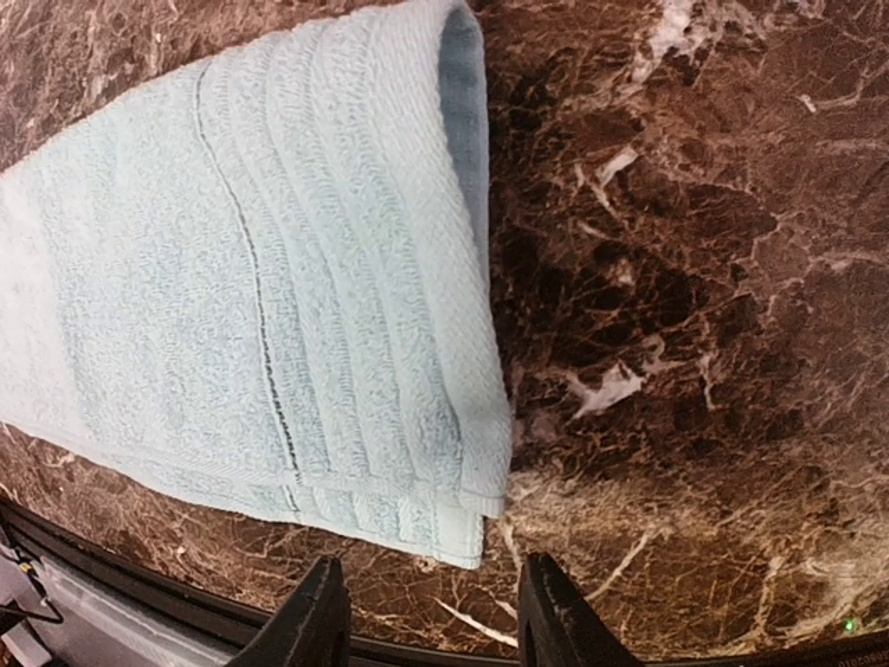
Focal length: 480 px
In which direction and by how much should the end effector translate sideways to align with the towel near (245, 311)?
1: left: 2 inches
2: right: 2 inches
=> 1
